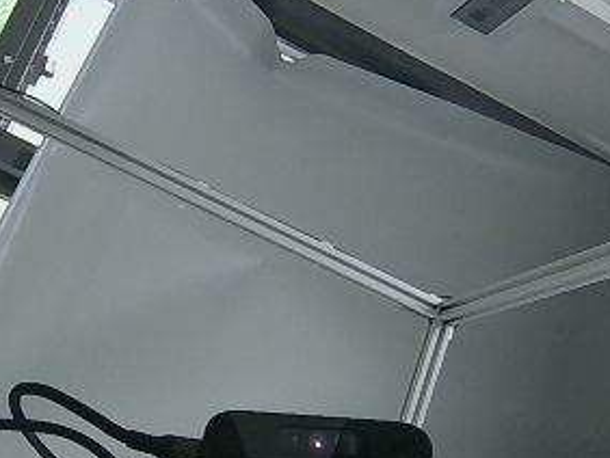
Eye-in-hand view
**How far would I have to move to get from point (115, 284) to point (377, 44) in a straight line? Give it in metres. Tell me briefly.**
The real-world distance between point (115, 284) and point (377, 44) is approximately 1.18 m.

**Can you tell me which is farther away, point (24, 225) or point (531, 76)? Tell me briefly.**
As for point (24, 225) and point (531, 76), the farther away is point (531, 76).

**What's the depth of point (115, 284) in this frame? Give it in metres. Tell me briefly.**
The distance between the lens and point (115, 284) is 2.66 m.

